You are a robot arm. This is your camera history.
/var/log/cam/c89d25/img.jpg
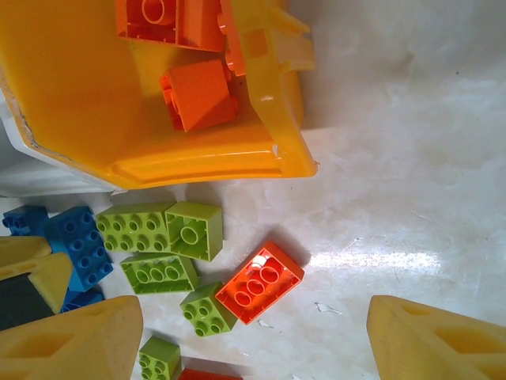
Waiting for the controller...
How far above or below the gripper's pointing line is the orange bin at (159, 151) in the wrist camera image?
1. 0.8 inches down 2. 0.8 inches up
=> 2. 0.8 inches up
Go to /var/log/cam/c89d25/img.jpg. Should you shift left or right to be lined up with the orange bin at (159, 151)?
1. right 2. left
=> 2. left
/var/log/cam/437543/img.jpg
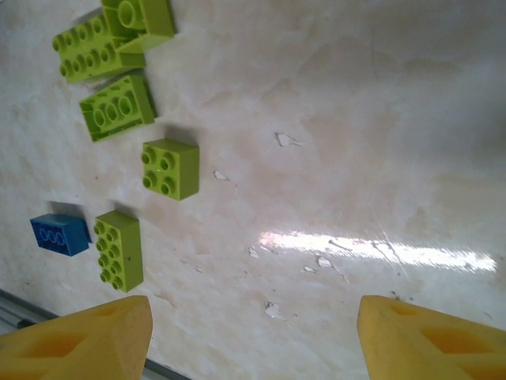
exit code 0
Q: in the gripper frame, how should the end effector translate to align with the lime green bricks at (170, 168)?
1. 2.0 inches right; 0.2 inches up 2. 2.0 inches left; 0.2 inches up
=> 2. 2.0 inches left; 0.2 inches up
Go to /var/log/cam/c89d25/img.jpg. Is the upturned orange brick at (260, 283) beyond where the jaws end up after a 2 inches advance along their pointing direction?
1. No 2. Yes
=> 2. Yes
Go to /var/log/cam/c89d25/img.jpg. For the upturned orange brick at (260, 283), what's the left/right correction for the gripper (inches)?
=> 0.2 inches right
